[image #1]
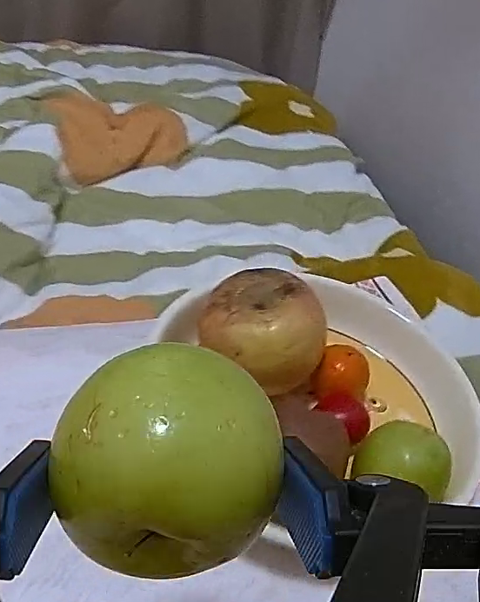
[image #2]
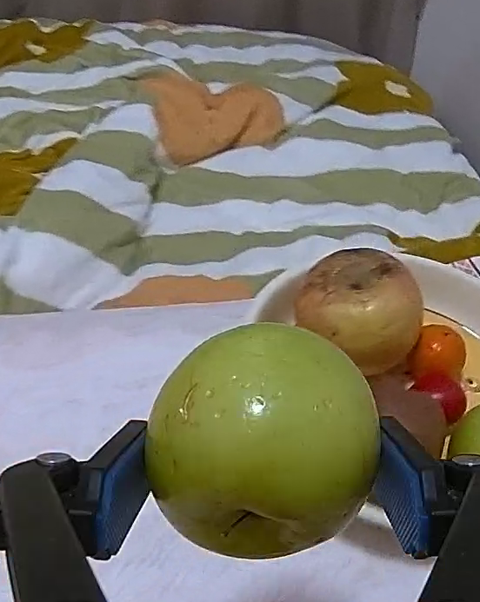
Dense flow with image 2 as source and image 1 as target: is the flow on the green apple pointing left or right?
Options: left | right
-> left
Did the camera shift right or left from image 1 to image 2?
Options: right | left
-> left
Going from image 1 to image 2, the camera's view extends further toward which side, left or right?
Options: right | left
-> left
